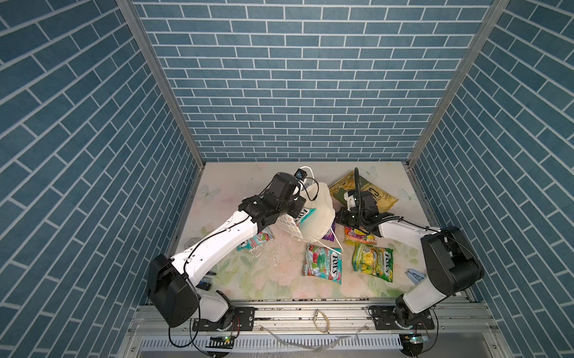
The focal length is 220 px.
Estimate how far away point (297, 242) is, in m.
0.937
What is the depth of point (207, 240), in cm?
46.4
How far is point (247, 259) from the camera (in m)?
0.887
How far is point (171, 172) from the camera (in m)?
0.983
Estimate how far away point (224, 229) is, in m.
0.484
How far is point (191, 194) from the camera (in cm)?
115.8
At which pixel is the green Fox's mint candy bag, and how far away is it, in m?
(266, 235), 0.927 m
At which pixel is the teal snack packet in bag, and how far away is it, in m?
(321, 262), 0.841 m
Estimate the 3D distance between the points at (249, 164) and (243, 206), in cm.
73.3
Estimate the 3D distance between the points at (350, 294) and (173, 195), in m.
0.856
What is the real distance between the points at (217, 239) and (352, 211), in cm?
52.5
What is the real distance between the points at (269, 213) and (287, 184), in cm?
9.1
